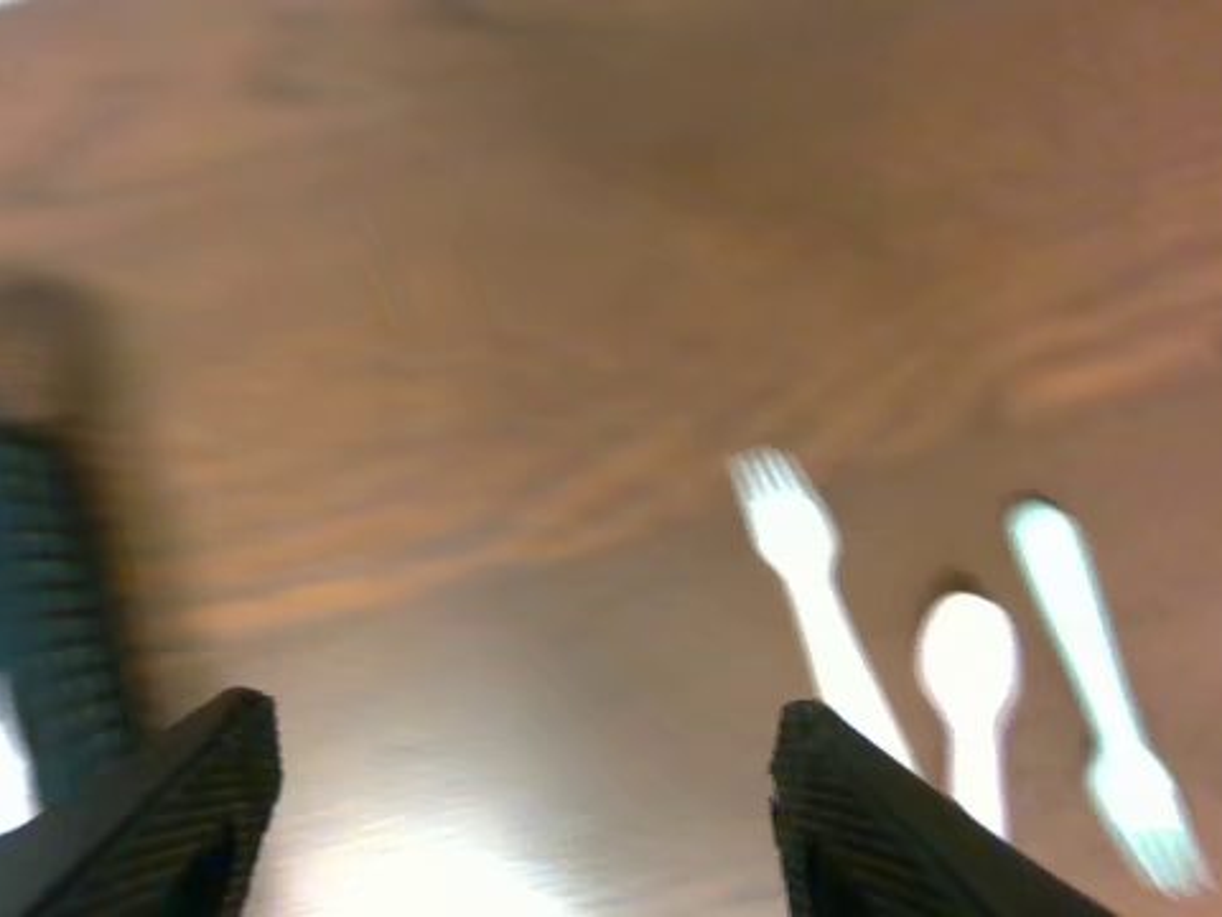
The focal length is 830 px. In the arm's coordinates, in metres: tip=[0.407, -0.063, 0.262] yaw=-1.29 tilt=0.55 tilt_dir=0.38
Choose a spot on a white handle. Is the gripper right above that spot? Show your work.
White handle: at (1050, 546)
Spot straight below the gripper: (560, 604)
Error right in the picture: about 0.210 m
Error up in the picture: about 0.027 m
Picture right, in the arm's axes = (cos(yaw), sin(yaw)) = (cos(-1.29), sin(-1.29)) = (0.277, -0.961)
Picture up, in the arm's axes = (-sin(yaw), cos(yaw)) = (0.961, 0.277)
Move = error right * picture right + error up * picture up = 0.210 * (0.277, -0.961) + 0.027 * (0.961, 0.277) = (0.084, -0.194) m
Target = tip + move = (0.407, -0.063) + (0.084, -0.194) = (0.491, -0.257) m
Length of the move = sqrt(0.084^2 + (-0.194)^2) = 0.211 m
Lined up (within 0.02 m)? 0.211 >= 0.02, so no
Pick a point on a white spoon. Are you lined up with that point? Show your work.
White spoon: at (971, 673)
Spot straight below the gripper: (560, 604)
Error right in the picture: about 0.175 m
Error up in the picture: about -0.027 m
Picture right, in the arm's axes = (cos(yaw), sin(yaw)) = (cos(-1.29), sin(-1.29)) = (0.277, -0.961)
Picture up, in the arm's axes = (-sin(yaw), cos(yaw)) = (0.961, 0.277)
Move = error right * picture right + error up * picture up = 0.175 * (0.277, -0.961) + (-0.027) * (0.961, 0.277) = (0.023, -0.176) m
Target = tip + move = (0.407, -0.063) + (0.023, -0.176) = (0.430, -0.239) m
Length of the move = sqrt(0.023^2 + (-0.176)^2) = 0.177 m
Lined up (within 0.02 m)? 0.177 >= 0.02, so no
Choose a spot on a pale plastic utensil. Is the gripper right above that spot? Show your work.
Pale plastic utensil: at (1134, 790)
Spot straight below the gripper: (560, 604)
Error right in the picture: about 0.238 m
Error up in the picture: about -0.074 m
Picture right, in the arm's axes = (cos(yaw), sin(yaw)) = (cos(-1.29), sin(-1.29)) = (0.277, -0.961)
Picture up, in the arm's axes = (-sin(yaw), cos(yaw)) = (0.961, 0.277)
Move = error right * picture right + error up * picture up = 0.238 * (0.277, -0.961) + (-0.074) * (0.961, 0.277) = (-0.005, -0.249) m
Target = tip + move = (0.407, -0.063) + (-0.005, -0.249) = (0.402, -0.312) m
Length of the move = sqrt((-0.005)^2 + (-0.249)^2) = 0.249 m
Lined up (within 0.02 m)? 0.249 >= 0.02, so no
